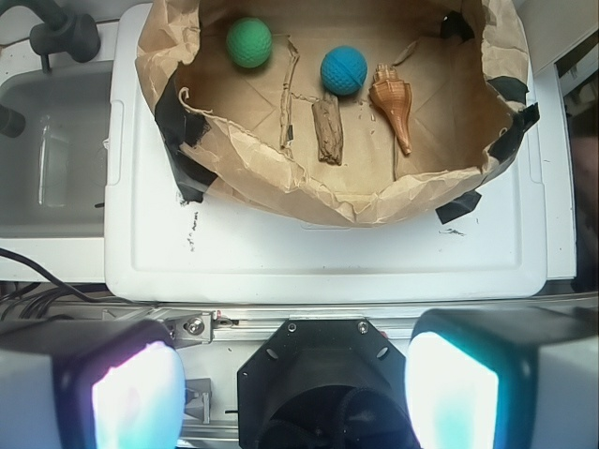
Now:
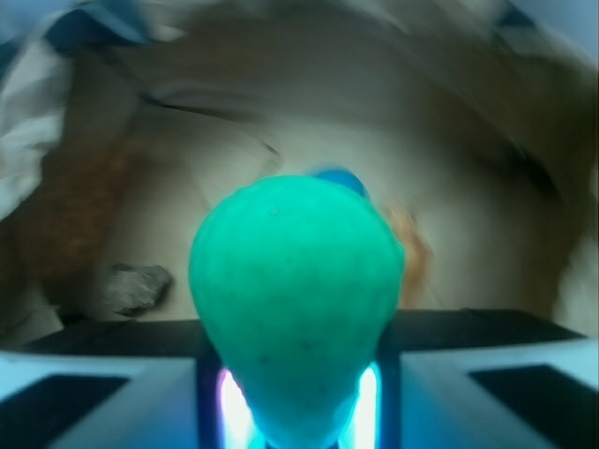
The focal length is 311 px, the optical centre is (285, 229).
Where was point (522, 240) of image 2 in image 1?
[462, 69]
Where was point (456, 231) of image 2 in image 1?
[422, 74]
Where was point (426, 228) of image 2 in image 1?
[402, 76]
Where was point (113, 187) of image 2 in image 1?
[188, 97]
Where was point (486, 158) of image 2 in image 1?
[429, 27]
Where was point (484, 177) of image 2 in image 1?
[430, 39]
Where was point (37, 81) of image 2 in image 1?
out of view
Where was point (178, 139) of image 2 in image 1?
[225, 56]
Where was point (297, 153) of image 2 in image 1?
[309, 47]
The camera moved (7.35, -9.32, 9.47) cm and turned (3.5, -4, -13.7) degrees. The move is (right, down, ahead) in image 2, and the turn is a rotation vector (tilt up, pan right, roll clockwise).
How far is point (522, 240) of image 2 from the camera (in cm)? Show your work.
Same point in image 1: (462, 69)
Lens distortion: too large to triangulate
Estimated depth ≈ 17.2 cm
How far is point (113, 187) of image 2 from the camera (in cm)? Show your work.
Same point in image 1: (188, 97)
Lens distortion: small
With the camera's turn undone = (188, 97) rotated by (-3.5, 4, 13.7) degrees = (243, 105)
Parallax in x = 243 - 113 = 130 px
Pixels from centre = 243 - 285 = -42 px
Depth = (focal length · move right - pixels from centre · move ahead) / parallax = (311 · 7.35 - (-42) · 9.47) / 130 = (2285.85 - (-397.74)) / 130 = 2683.59 / 130 = 20.6 cm
